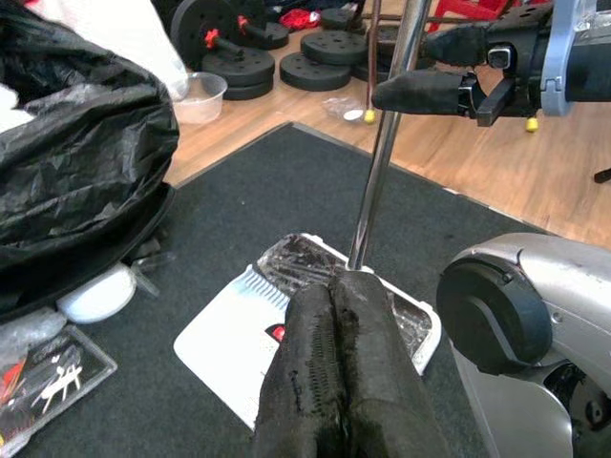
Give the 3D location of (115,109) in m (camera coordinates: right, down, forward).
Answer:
(-0.257, -0.155, 0.516)

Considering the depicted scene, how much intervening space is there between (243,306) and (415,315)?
239 millimetres

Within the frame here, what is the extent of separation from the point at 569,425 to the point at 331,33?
46.92 inches

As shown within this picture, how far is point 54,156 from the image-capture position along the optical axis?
0.47m

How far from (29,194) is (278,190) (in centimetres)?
39.6

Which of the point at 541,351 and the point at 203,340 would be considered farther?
the point at 203,340

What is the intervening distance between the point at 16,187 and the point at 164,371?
0.27 meters

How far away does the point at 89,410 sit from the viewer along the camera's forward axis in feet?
1.43

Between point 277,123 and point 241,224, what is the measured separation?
364 mm

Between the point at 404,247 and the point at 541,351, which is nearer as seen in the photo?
the point at 541,351

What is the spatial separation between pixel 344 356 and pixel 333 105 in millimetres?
961

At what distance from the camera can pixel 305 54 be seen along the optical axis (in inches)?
44.64

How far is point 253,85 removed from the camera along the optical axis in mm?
994

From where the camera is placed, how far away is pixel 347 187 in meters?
0.76

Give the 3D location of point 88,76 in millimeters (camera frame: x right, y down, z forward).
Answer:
(-326, -220, 572)

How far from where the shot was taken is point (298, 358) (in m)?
0.07

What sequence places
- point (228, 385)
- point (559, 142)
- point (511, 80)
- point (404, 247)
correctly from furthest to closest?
point (559, 142)
point (404, 247)
point (228, 385)
point (511, 80)

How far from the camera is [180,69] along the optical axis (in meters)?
0.97

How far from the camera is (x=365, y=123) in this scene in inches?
37.51

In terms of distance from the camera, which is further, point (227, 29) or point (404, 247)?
point (227, 29)

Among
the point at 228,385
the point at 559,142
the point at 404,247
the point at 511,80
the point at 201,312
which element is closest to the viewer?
the point at 511,80

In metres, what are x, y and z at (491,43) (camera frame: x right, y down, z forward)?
(0.123, -0.123, 0.260)

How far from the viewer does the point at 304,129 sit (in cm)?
91.3
